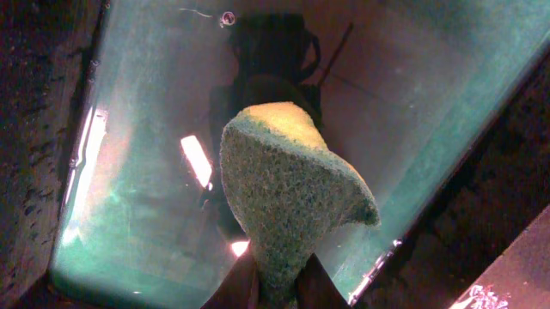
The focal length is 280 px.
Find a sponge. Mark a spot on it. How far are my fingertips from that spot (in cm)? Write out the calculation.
Where the fingertips would meet: pixel (274, 253), depth: about 9.5 cm
Sponge: pixel (298, 193), depth: about 7.4 cm
Ahead = object depth - fingertip depth = 7.4 - 9.5 = -2.1 cm
Right of the fingertips: about 0.7 cm
Down from the fingertips: about -2.4 cm
Total distance = sqrt(ahead^2 + right^2 + down^2) = sqrt((-2.1)^2 + 0.7^2 + (-2.4)^2) = 3.3 cm
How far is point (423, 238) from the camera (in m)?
0.144
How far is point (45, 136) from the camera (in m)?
0.107
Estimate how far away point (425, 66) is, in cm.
12.1
